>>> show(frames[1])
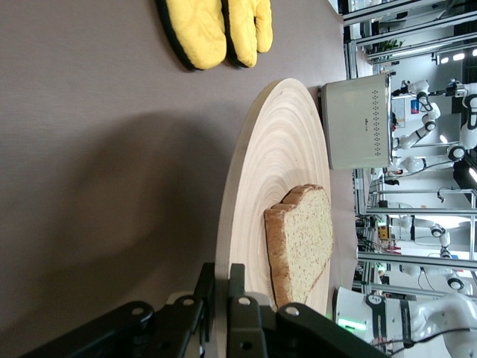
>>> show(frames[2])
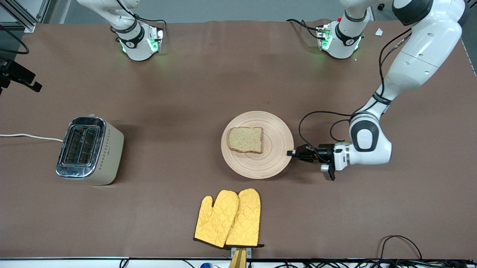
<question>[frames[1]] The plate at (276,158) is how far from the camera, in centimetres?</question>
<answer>25.5 centimeters.</answer>
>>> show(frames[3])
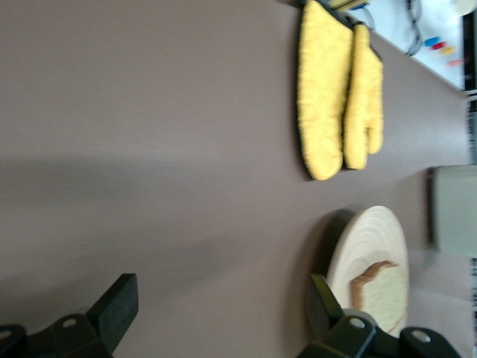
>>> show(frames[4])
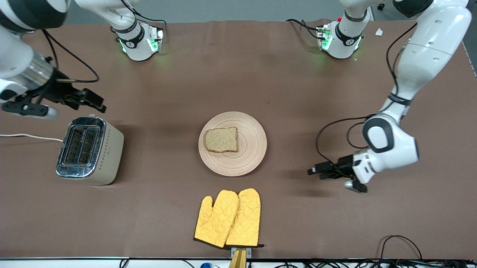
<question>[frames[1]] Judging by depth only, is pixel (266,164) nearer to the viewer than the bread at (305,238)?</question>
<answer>Yes.</answer>
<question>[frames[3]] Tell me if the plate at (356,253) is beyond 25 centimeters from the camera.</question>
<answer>Yes.</answer>
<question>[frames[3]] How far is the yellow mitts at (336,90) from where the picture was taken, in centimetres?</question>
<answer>40.8 centimeters.</answer>
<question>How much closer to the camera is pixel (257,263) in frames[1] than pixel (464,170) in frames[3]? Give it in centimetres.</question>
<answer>52.3 centimeters.</answer>
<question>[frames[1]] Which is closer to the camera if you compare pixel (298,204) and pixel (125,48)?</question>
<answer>Pixel (125,48).</answer>
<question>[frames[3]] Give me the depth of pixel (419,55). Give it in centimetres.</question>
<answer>76.8 centimeters.</answer>
